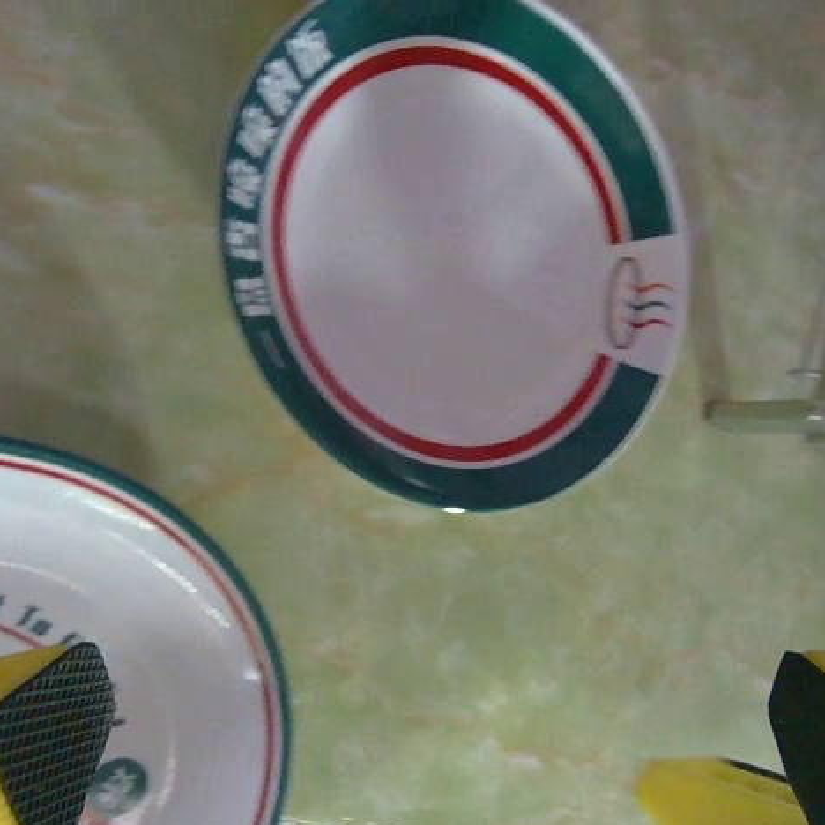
(1) If this photo were printed as a transparency, would the red-patterned plate at x=46, y=600 appear on the right or left when viewed face-down?
Solution: right
(2) Scanning sideways across the image, starting from which edge, right or left, would the red-patterned plate at x=46, y=600 turn up later?
Solution: right
